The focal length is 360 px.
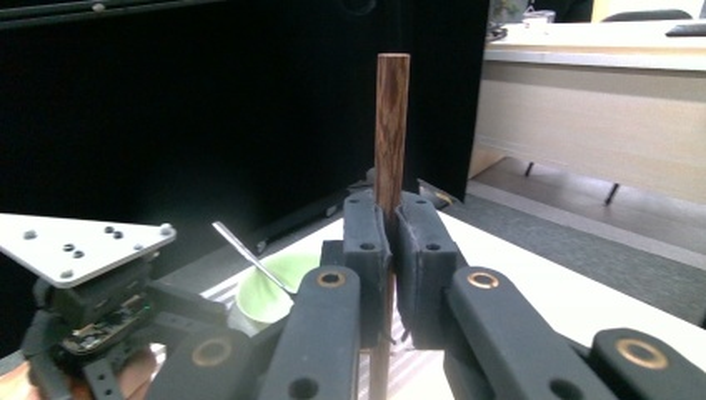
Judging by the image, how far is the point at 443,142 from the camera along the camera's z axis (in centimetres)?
154.8

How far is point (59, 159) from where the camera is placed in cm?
100.3

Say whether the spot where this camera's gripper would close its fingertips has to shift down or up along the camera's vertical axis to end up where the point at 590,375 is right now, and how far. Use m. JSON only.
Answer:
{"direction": "down", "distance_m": 0.017}

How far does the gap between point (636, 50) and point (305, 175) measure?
50.51 inches

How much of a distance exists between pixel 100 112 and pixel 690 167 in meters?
1.85

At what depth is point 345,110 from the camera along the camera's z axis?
5.386 ft

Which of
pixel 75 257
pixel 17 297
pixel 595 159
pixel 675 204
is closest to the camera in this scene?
pixel 75 257

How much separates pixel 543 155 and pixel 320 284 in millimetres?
1757

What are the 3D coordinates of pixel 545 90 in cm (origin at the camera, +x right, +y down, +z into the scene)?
(78.7, -43.9, 146.5)

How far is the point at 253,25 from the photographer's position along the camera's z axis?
1238mm

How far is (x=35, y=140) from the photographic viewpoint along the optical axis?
957mm

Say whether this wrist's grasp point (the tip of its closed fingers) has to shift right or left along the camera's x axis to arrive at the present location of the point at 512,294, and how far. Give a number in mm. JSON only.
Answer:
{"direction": "right", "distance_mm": 20}

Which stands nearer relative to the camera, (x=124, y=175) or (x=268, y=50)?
(x=124, y=175)

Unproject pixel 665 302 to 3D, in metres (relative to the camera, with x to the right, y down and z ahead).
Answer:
(1.024, 0.340, 1.174)

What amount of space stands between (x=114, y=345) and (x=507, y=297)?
0.24 m

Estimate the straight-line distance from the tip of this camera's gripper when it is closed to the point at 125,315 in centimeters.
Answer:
19.2

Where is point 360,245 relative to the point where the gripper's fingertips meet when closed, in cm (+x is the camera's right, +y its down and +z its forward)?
(-0.7, 0.4, -3.2)

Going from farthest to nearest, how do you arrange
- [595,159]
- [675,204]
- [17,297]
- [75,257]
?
[675,204] → [595,159] → [17,297] → [75,257]

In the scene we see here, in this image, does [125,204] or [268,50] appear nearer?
[125,204]

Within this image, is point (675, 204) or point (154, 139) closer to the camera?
point (154, 139)

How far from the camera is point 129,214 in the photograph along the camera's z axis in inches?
46.38

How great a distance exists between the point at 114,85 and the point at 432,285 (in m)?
1.22

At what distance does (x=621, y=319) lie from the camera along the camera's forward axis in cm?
40.6

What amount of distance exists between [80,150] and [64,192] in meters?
0.13

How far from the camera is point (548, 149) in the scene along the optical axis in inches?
61.40

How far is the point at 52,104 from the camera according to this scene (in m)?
0.95

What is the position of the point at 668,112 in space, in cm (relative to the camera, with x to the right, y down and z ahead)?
(103.5, -28.1, 117.4)
